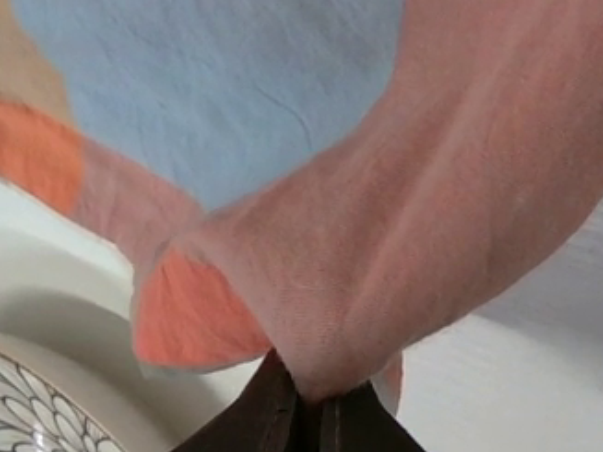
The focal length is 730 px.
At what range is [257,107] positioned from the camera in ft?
0.637

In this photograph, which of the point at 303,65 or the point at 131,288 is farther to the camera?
the point at 131,288

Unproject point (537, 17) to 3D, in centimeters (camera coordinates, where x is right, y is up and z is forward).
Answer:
(4.6, 4.0, 13.9)

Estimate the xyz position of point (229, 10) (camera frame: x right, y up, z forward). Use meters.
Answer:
(-0.018, 0.054, 0.186)

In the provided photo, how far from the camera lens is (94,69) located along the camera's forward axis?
22.0 cm

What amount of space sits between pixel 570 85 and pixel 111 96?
14.0cm

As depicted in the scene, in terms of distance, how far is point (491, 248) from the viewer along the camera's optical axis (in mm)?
136

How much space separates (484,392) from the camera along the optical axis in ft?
0.673

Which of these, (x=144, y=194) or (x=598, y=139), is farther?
(x=144, y=194)

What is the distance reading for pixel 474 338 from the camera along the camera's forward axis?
0.650ft

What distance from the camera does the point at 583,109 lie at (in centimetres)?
13.2

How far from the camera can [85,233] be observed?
276 millimetres

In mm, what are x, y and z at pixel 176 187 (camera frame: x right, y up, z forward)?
(-37, 11, 222)

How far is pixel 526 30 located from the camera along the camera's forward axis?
140mm

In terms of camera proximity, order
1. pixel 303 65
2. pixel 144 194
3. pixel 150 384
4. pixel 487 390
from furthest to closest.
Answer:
1. pixel 150 384
2. pixel 144 194
3. pixel 487 390
4. pixel 303 65

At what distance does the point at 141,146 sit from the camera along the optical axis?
225 millimetres

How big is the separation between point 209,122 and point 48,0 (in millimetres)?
60

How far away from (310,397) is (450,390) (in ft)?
0.378

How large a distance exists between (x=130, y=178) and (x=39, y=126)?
0.040 metres

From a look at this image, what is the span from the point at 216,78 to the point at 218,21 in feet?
0.051

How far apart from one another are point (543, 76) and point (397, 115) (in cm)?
3.7

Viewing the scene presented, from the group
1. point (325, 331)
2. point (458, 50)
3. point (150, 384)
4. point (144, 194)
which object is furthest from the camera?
point (150, 384)
